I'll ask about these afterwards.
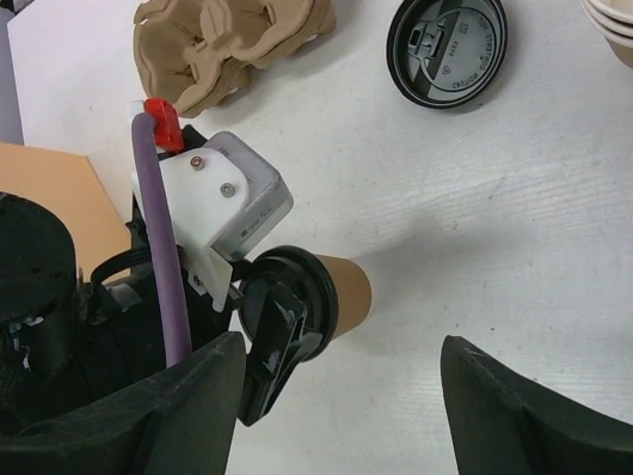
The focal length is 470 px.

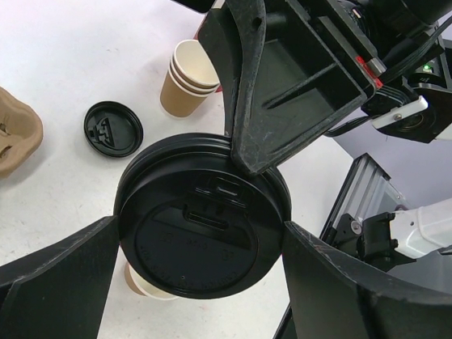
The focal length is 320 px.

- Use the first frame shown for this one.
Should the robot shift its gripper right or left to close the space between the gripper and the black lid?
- right
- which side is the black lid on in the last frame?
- left
